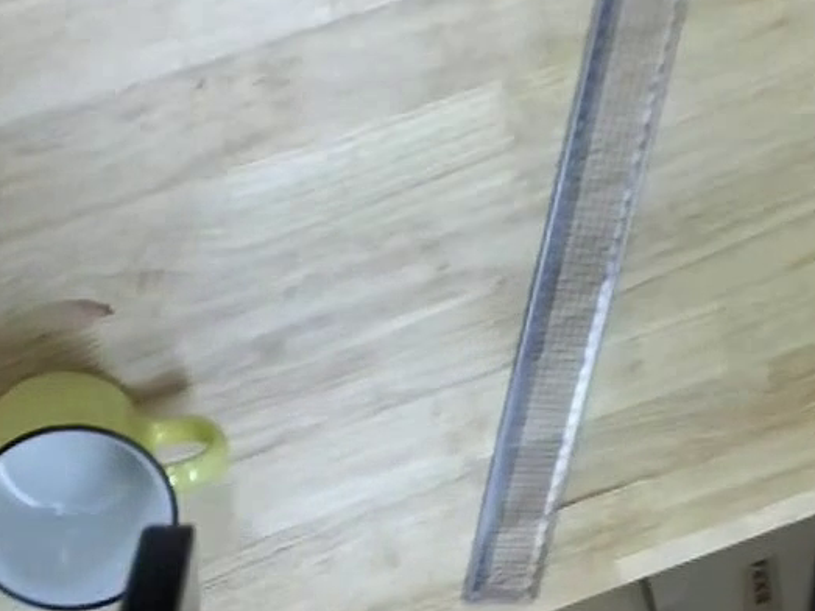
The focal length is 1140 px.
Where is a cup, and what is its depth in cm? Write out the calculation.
Pixel: (72, 490)
Edges: (42, 607), (125, 393)
Size in the image = sqrt((125 - 42)^2 + (607 - 393)^2) = 230 px
True size: about 10.8 cm
Depth = focal length * true size / size in the image = 1140 * 10.8 / 230 = 53.5 cm
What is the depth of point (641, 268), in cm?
62.5
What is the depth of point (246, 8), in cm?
52.6
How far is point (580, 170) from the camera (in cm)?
59.4
